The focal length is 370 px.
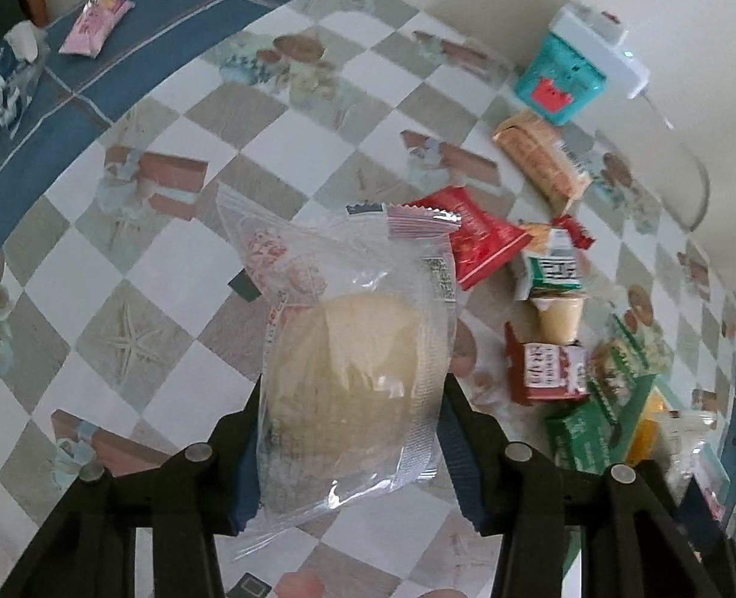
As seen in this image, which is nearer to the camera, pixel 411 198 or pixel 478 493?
pixel 478 493

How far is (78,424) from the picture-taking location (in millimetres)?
170

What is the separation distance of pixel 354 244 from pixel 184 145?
8.36 inches

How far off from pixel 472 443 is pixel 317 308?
52 mm

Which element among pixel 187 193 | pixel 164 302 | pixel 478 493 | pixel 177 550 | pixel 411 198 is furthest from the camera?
pixel 411 198

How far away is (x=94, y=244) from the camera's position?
0.664 ft

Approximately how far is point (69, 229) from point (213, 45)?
217mm

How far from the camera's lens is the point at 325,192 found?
0.836 ft

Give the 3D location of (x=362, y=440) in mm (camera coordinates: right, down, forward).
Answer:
(-1, 39, 96)

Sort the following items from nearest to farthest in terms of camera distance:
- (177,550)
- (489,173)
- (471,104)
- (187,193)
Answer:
(177,550) < (187,193) < (489,173) < (471,104)

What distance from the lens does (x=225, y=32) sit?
27.8 centimetres

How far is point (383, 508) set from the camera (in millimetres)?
207

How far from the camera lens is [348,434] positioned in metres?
0.095

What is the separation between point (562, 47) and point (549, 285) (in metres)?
0.250

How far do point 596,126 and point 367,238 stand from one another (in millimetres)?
451

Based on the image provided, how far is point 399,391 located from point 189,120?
26.6 cm

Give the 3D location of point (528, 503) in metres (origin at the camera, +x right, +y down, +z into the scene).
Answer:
(0.032, 0.040, 0.060)

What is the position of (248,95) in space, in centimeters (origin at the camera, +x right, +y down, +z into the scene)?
(-9.8, -16.8, 26.3)

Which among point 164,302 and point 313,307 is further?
point 164,302

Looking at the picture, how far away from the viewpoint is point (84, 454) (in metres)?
0.166

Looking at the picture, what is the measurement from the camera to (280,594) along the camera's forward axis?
0.567 feet

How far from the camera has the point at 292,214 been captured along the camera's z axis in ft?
0.802

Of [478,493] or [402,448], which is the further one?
[402,448]
